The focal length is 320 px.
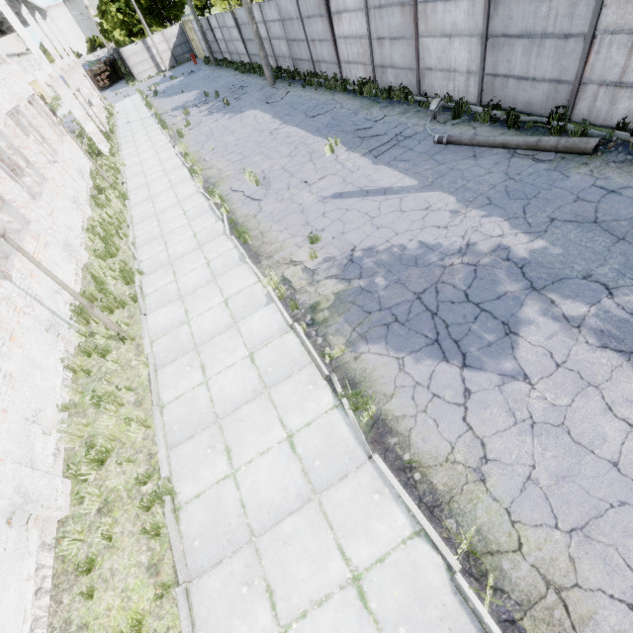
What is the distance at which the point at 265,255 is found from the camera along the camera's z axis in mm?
8555

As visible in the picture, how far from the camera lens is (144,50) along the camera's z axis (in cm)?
4181

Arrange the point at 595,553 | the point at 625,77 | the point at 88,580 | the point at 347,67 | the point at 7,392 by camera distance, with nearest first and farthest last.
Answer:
1. the point at 595,553
2. the point at 88,580
3. the point at 7,392
4. the point at 625,77
5. the point at 347,67

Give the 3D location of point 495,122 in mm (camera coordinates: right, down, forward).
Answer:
(5464, -5949, 9688)

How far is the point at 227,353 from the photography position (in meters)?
6.63

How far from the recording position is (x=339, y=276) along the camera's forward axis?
7.21 metres

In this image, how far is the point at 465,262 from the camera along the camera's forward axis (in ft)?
21.1

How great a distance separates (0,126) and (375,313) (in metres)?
15.4

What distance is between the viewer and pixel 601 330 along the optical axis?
4.82 meters

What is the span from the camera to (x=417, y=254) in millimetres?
6973

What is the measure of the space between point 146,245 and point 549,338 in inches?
454

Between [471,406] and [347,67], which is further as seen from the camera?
[347,67]

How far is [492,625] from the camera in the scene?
3.12 metres

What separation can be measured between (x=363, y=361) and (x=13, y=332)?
727cm

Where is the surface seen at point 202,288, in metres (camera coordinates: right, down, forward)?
(-3.03, -0.75, 8.39)

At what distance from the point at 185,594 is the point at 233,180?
12372mm

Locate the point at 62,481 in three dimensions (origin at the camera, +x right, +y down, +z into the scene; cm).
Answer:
(-443, 288, 553)

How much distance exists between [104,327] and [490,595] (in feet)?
30.0

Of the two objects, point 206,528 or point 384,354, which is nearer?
point 206,528

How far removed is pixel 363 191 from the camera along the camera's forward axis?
9.30 meters

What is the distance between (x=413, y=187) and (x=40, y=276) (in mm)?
10466

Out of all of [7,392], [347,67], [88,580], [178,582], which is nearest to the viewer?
[178,582]

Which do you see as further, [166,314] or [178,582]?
[166,314]
